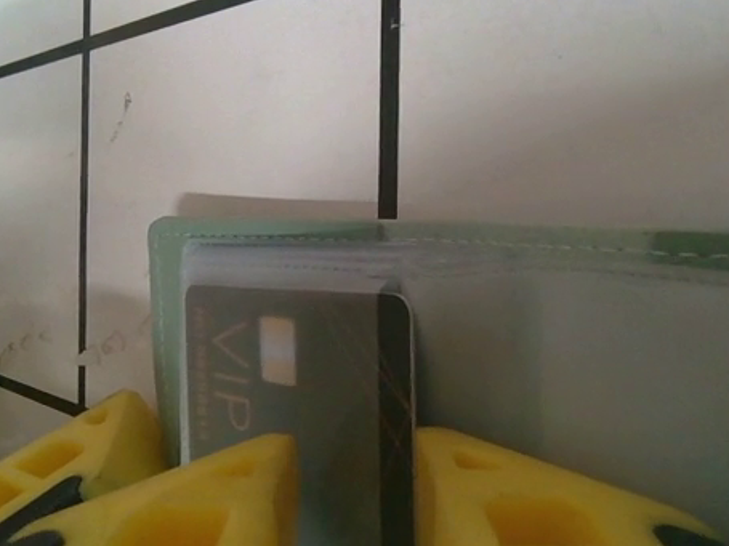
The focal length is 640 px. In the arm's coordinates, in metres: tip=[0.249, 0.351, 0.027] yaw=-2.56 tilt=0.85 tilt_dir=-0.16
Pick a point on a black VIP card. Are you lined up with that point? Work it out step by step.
Black VIP card: at (305, 362)
Spot straight below the gripper: (404, 446)
Gap right in the image ≈ -0.021 m
Gap up in the image ≈ 0.012 m
Image right, in the arm's axes = (cos(yaw), sin(yaw)) = (cos(-2.56), sin(-2.56)) = (-0.836, -0.549)
Image up, in the arm's axes = (-sin(yaw), cos(yaw)) = (0.549, -0.836)
Move = gap right × image right + gap up × image up = -0.021 × (-0.836, -0.549) + 0.012 × (0.549, -0.836) = (0.024, 0.001) m
Goal = tip + move = (0.249, 0.351) + (0.024, 0.001) = (0.273, 0.352) m
Distance to move = √(0.024² + 0.001²) = 0.024 m
Lined up (within 0.02 m)? 0.024 ≥ 0.02, so no
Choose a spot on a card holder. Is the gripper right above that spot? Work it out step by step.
Card holder: at (596, 354)
Spot straight below the gripper: (404, 446)
Gap right in the image ≈ 0.030 m
Gap up in the image ≈ 0.017 m
Image right, in the arm's axes = (cos(yaw), sin(yaw)) = (cos(-2.56), sin(-2.56)) = (-0.836, -0.549)
Image up, in the arm's axes = (-sin(yaw), cos(yaw)) = (0.549, -0.836)
Move = gap right × image right + gap up × image up = 0.030 × (-0.836, -0.549) + 0.017 × (0.549, -0.836) = (-0.016, -0.031) m
Goal = tip + move = (0.249, 0.351) + (-0.016, -0.031) = (0.233, 0.320) m
Distance to move = √((-0.016)² + (-0.031)²) = 0.035 m
Lined up (within 0.02 m)? 0.035 ≥ 0.02, so no
